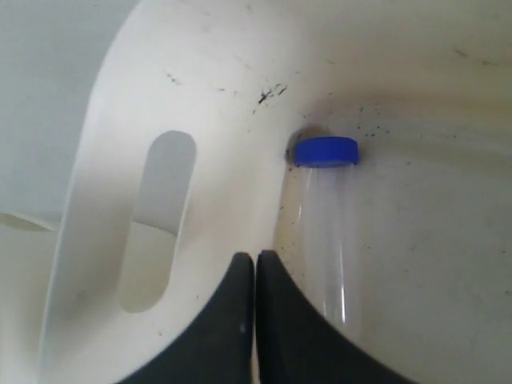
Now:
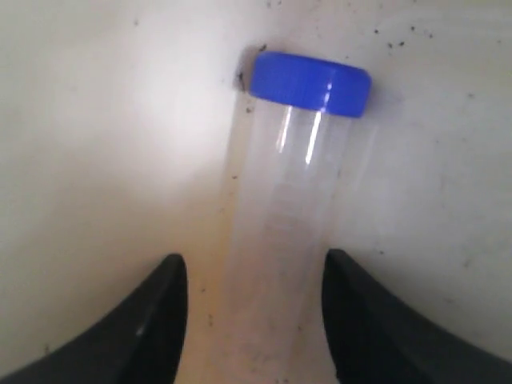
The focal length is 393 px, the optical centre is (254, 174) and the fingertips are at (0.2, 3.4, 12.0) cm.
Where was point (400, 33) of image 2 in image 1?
[371, 129]
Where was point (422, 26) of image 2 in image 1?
[382, 127]
